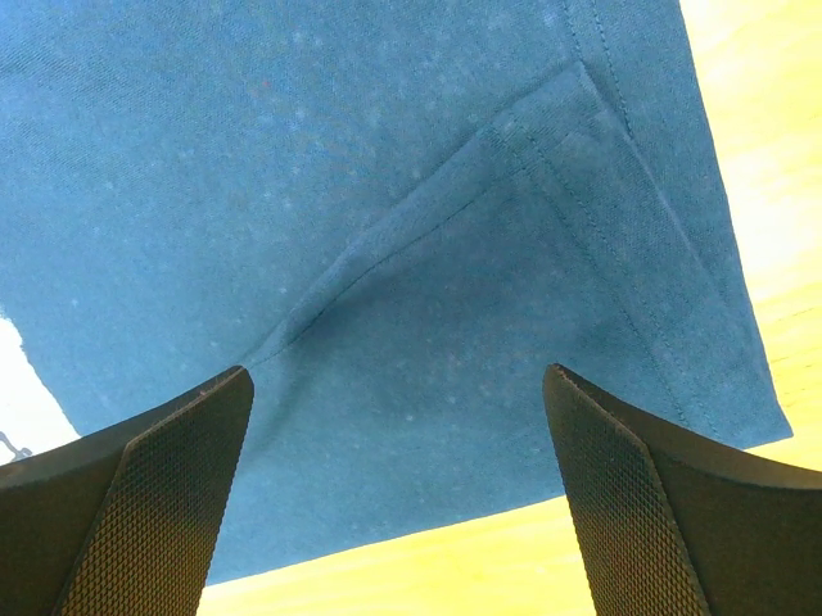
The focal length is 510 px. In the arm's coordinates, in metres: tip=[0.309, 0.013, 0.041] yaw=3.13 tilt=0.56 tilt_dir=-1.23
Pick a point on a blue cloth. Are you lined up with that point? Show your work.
Blue cloth: at (398, 205)
Spot straight below the gripper: (414, 339)
Offset right in the image ≈ -0.004 m
Offset up in the image ≈ 0.046 m
Image right, in the arm's axes = (cos(yaw), sin(yaw)) = (cos(3.13), sin(3.13)) = (-1.000, 0.012)
Image up, in the arm's axes = (-sin(yaw), cos(yaw)) = (-0.012, -1.000)
Move = offset right · image right + offset up · image up = -0.004 · (-1.000, 0.012) + 0.046 · (-0.012, -1.000) = (0.003, -0.046) m
Target = tip + move = (0.309, 0.013) + (0.003, -0.046) = (0.312, -0.033) m
Length of the move = √(0.003² + (-0.046)²) = 0.046 m
Lined up (within 0.02 m)? 0.046 ≥ 0.02, so no
